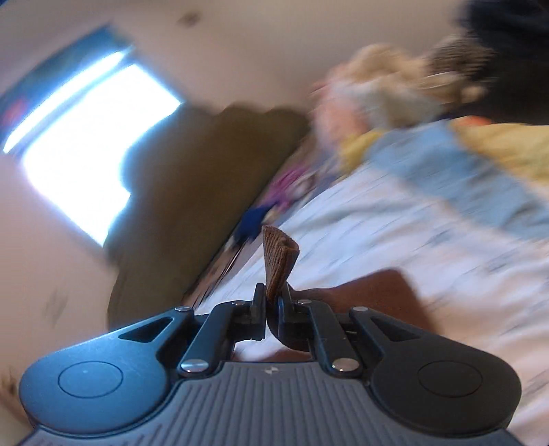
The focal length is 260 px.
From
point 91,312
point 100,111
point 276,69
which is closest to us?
point 91,312

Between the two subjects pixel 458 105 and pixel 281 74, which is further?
pixel 281 74

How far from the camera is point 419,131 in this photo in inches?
14.15

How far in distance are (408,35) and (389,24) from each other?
0.134 meters

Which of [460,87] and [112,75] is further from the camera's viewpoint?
[112,75]

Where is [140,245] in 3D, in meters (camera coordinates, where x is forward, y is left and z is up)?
(1.157, 0.651, -0.073)

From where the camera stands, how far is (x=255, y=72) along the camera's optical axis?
6.122 ft

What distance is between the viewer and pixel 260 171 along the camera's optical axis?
1598mm

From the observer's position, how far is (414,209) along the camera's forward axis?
25.6 cm

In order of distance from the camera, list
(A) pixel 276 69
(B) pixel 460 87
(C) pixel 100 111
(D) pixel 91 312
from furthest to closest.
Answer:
(A) pixel 276 69
(C) pixel 100 111
(D) pixel 91 312
(B) pixel 460 87

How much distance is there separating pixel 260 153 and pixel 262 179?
0.618ft

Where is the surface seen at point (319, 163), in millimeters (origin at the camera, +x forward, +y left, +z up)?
(1035, -202, 280)

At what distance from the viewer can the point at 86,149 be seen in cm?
117.0

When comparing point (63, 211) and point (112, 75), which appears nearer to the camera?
point (63, 211)

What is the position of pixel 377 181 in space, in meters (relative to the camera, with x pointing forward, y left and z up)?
(0.359, -0.160, 0.074)

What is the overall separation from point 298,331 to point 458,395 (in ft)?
0.203

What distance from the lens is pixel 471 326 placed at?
12.6 centimetres

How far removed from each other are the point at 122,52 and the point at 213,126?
1058mm

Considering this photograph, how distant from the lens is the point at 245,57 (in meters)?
1.850

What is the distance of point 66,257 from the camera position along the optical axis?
3.285 ft

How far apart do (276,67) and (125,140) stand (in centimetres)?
129.6

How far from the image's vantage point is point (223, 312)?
0.087 meters

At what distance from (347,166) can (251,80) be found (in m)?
1.729
